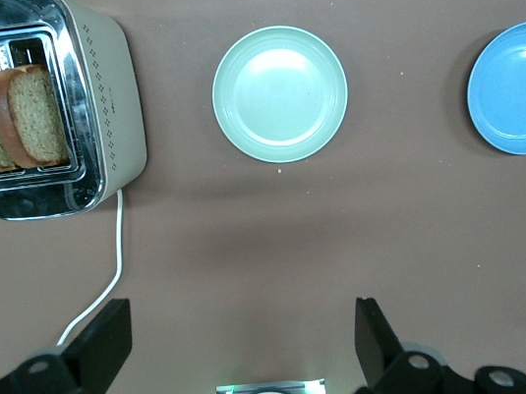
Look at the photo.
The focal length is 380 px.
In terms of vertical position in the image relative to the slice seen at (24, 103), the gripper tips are further down.
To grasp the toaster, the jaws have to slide left.
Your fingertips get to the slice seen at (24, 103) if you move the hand 0.233 m to the left, 0.102 m up and 0.220 m forward.
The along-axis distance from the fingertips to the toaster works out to 0.236 m.
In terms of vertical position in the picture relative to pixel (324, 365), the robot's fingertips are further up.
